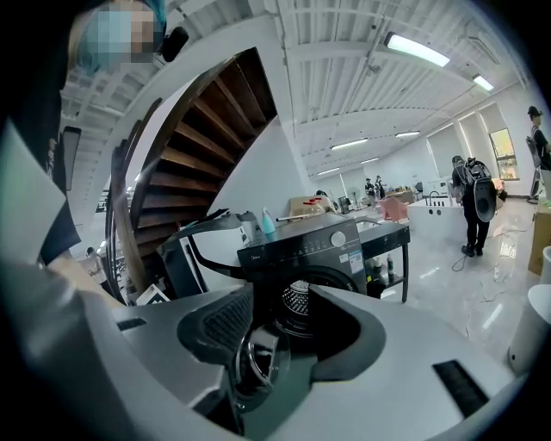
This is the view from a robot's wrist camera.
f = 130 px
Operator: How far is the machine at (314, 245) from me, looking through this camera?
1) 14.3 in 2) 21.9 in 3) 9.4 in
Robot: 2
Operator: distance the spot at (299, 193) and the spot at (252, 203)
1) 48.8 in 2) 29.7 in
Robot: 2
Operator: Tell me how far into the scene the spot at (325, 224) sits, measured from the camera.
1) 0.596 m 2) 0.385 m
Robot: 1
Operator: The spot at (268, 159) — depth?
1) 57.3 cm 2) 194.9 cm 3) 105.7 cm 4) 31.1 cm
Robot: 2
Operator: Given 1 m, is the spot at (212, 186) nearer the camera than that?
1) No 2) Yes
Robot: 1
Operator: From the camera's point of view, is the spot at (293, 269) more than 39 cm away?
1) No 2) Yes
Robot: 2
